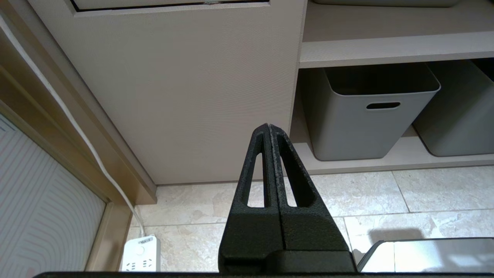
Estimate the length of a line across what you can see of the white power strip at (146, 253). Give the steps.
Physical span: about 10.0 cm
Edge pixels: (123, 253), (160, 253)
Span in pixels = 160 - 123 = 37 px
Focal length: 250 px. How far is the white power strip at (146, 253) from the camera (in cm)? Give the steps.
Distance from the camera = focal length * physical span / span in pixels = 250 * 10.0 / 37 = 67.6 cm
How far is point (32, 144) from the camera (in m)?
0.460
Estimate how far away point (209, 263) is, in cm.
69.3
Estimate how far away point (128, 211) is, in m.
0.760
